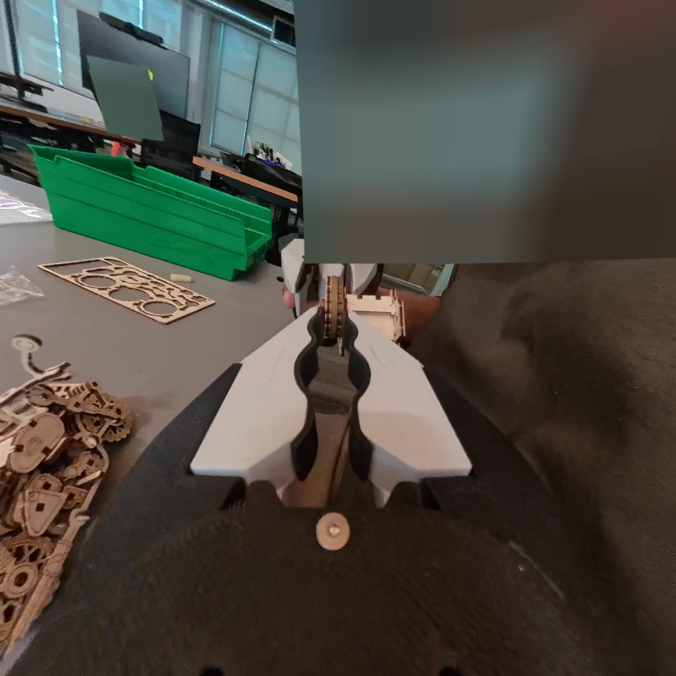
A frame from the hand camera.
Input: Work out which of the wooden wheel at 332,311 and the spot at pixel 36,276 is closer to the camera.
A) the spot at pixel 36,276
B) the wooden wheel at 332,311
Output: B) the wooden wheel at 332,311
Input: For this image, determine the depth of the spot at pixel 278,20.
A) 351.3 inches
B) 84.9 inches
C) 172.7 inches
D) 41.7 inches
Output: C) 172.7 inches
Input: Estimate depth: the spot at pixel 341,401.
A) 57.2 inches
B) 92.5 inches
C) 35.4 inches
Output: A) 57.2 inches
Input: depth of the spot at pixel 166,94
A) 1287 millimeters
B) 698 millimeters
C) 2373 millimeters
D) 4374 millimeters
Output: D) 4374 millimeters
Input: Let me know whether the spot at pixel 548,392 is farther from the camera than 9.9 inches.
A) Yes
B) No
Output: B) No
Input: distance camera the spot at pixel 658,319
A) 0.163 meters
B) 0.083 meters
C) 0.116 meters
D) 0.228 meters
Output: C) 0.116 meters
